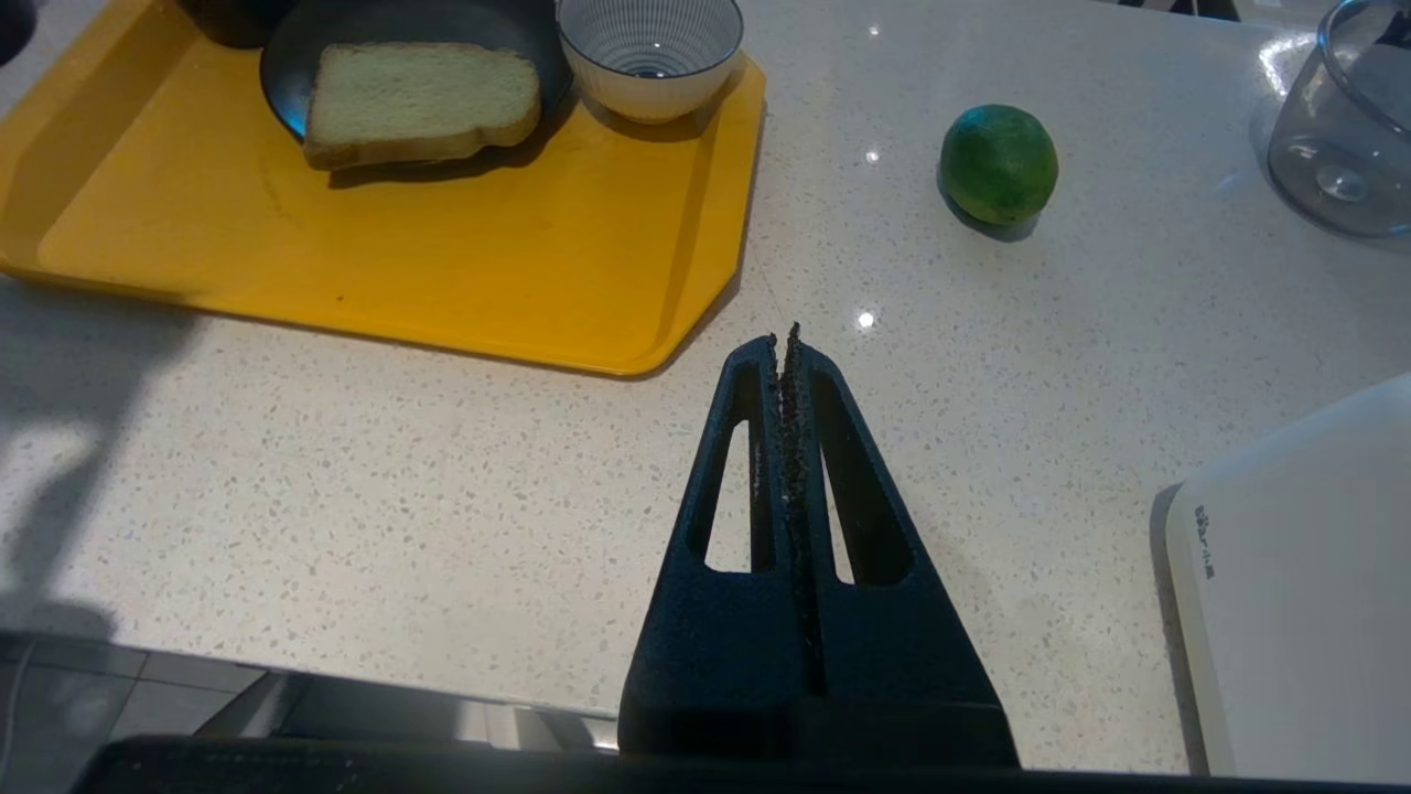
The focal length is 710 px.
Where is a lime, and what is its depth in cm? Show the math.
Position in the image: (997, 152)
Endpoints: (999, 105), (999, 224)
Apparent span = 224 − 105 = 119 px
True span ≈ 7.2 cm
Depth = focal length × true span / apparent span = 710 × 7.2 / 119 = 43.0 cm
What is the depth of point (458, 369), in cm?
38.5
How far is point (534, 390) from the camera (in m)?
0.38
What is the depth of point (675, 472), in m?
0.37
